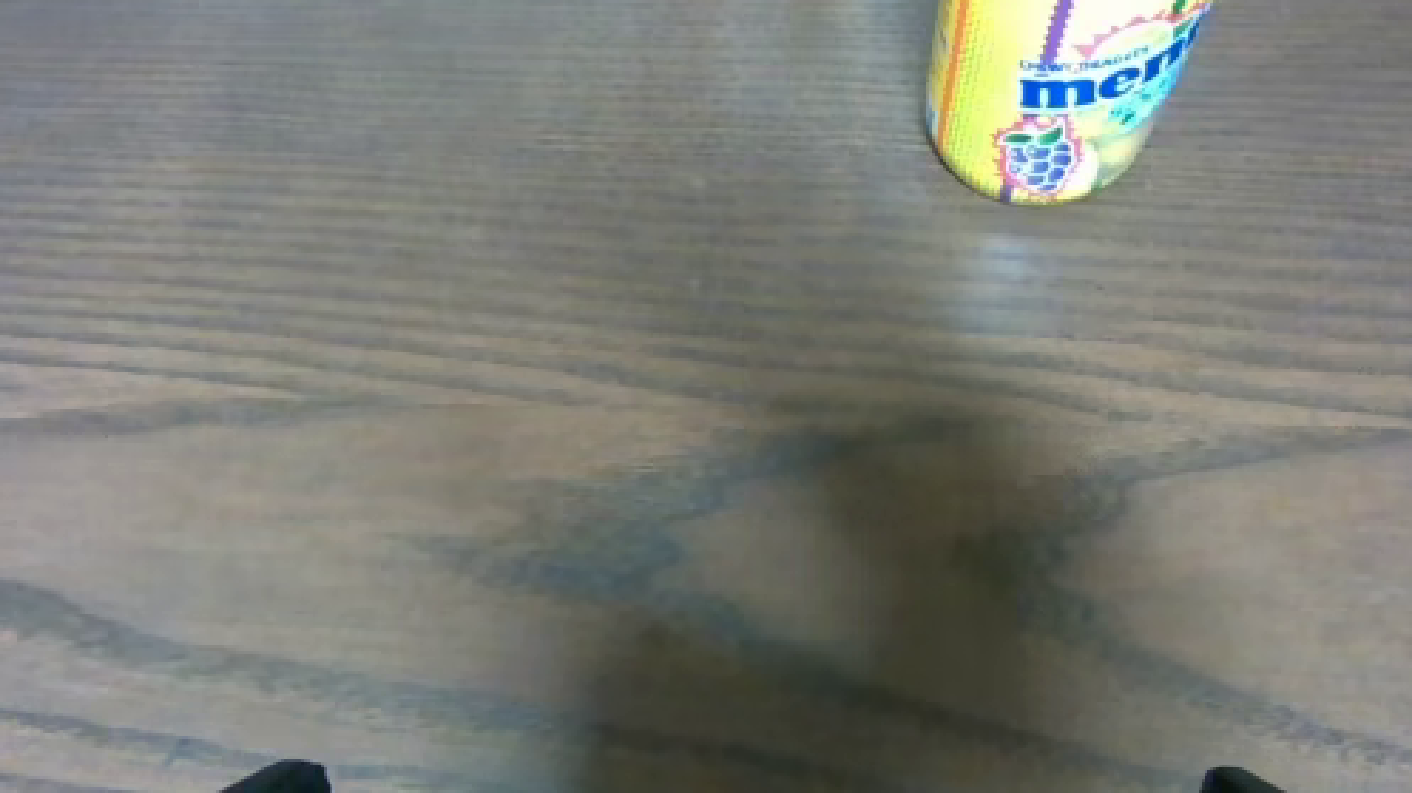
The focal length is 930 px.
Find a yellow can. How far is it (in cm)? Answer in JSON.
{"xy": [1063, 46], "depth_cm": 18.6}
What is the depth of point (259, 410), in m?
0.23
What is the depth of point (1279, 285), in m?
0.22
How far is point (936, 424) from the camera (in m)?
0.21
